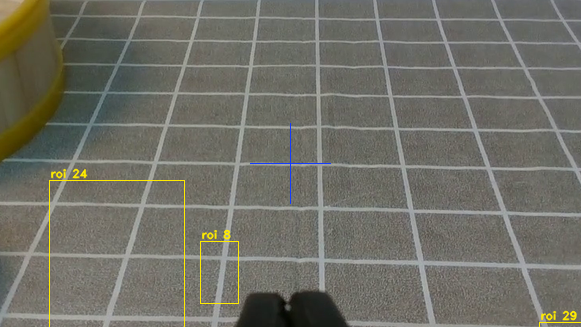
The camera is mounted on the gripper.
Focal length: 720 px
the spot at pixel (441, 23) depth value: 56.5 cm
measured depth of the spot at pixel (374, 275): 34.3 cm
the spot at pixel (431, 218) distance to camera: 37.7 cm
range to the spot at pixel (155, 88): 48.7 cm
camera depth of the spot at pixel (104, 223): 37.4 cm
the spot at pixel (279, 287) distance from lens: 33.7 cm
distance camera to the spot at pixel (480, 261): 35.1 cm
